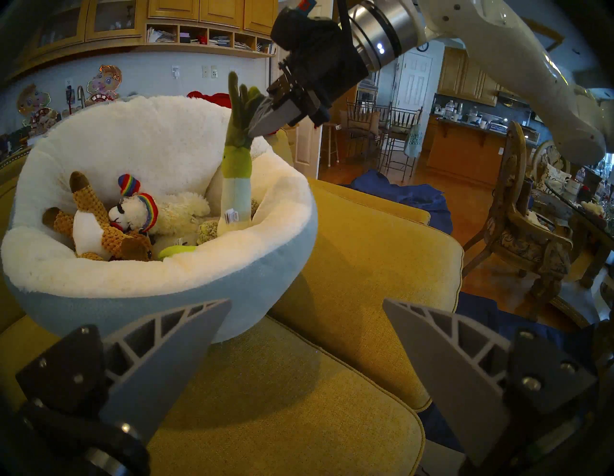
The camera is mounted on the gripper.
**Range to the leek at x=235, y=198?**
Estimated at 32.0cm.

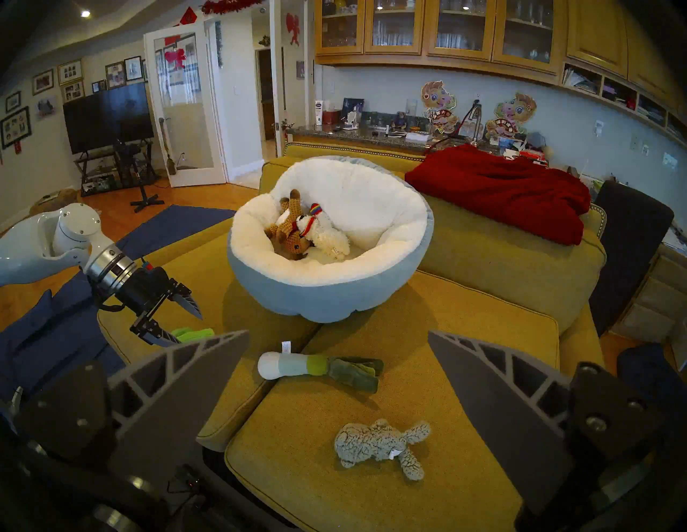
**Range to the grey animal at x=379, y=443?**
Estimated at 37.3cm.

